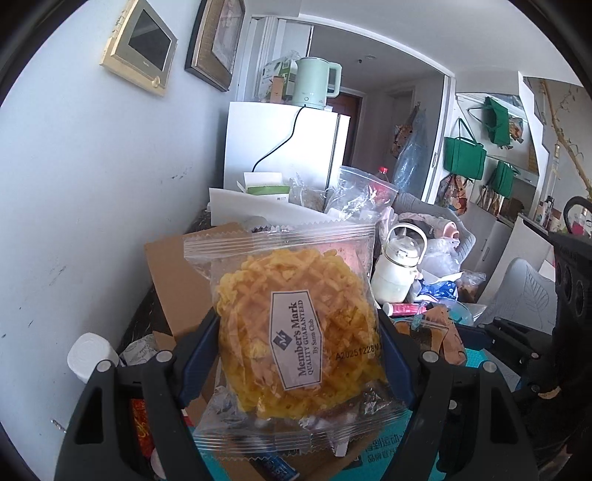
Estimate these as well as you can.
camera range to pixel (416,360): 0.07 metres.
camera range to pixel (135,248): 0.39 metres.
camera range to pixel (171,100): 0.42 metres.
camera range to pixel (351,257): 0.12 metres.
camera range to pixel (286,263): 0.10 metres.
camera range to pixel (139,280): 0.41 metres.
